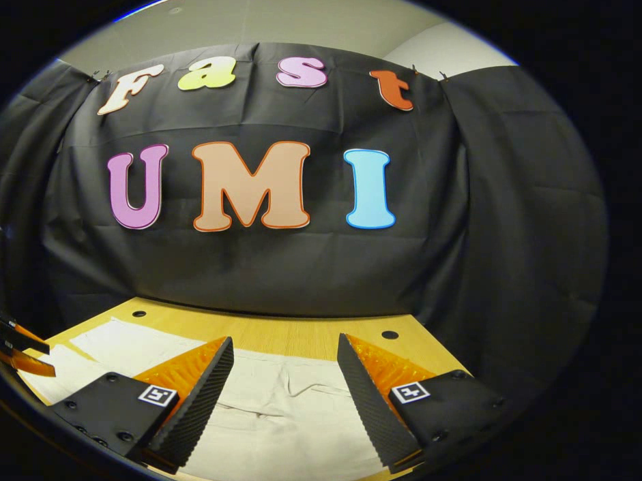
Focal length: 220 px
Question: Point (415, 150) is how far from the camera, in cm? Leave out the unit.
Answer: 54.6

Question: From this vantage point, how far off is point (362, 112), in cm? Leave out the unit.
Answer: 49.7

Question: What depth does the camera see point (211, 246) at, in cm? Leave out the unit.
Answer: 50.1

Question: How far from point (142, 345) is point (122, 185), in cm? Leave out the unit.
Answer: 49.9

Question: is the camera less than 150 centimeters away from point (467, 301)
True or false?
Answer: true

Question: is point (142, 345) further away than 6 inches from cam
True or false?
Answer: true

